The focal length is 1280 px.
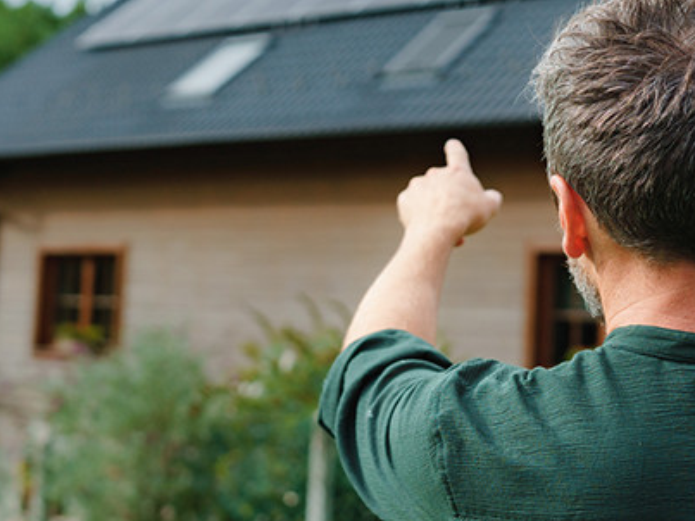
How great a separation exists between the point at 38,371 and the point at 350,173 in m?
5.25

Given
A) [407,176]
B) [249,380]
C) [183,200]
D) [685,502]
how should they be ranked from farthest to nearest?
[183,200] → [407,176] → [249,380] → [685,502]

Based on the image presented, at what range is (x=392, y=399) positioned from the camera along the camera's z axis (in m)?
1.34

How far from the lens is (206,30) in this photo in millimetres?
16190

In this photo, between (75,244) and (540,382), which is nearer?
(540,382)

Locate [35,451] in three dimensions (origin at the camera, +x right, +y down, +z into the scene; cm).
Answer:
(-203, 124, 851)

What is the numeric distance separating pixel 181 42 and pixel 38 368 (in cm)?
447

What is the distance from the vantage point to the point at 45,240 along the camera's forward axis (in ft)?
53.2

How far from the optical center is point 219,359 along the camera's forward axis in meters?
14.1

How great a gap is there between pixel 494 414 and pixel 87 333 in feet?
36.4

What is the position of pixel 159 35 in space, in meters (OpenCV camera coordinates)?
(-2.44, -2.92, 16.65)

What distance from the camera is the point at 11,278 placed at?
16623 mm

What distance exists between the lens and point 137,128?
14707 millimetres

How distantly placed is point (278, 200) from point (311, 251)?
29.4 inches

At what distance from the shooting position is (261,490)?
8.04 metres

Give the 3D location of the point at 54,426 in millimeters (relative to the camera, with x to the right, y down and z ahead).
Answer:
(-1928, 1092, 8601)

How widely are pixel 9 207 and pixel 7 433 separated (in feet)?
9.39

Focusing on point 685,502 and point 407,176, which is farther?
point 407,176

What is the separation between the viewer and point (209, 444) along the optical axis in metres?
8.18

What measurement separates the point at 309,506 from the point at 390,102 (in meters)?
6.26

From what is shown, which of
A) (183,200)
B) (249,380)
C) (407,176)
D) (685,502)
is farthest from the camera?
(183,200)

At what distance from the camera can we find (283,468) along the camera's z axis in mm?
8124
